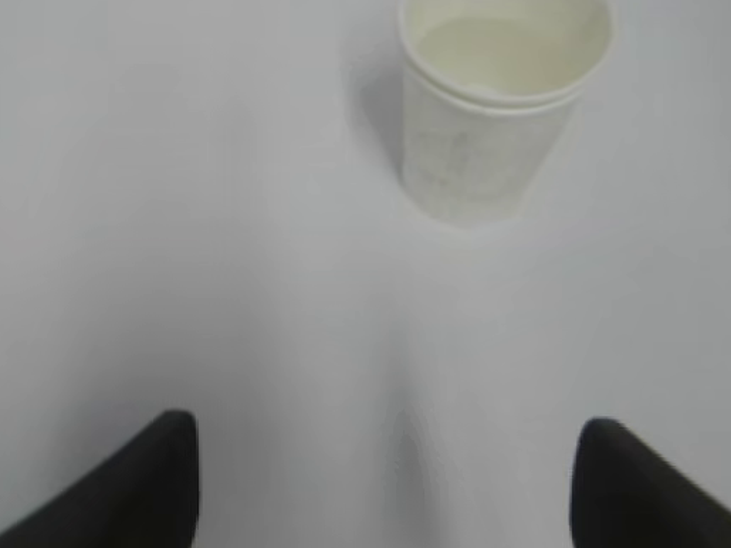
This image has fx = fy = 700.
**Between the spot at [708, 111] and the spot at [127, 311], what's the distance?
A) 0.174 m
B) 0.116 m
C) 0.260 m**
C) 0.260 m

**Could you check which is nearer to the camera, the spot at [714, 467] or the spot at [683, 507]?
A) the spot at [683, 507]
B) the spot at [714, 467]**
A) the spot at [683, 507]

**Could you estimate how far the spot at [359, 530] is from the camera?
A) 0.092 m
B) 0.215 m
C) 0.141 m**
B) 0.215 m

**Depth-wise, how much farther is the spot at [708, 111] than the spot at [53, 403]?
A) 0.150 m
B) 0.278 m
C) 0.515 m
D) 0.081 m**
D) 0.081 m

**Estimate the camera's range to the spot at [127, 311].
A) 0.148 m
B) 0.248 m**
B) 0.248 m

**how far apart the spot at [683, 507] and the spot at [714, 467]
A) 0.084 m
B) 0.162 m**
B) 0.162 m

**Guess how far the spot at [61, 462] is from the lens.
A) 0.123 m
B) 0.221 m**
B) 0.221 m

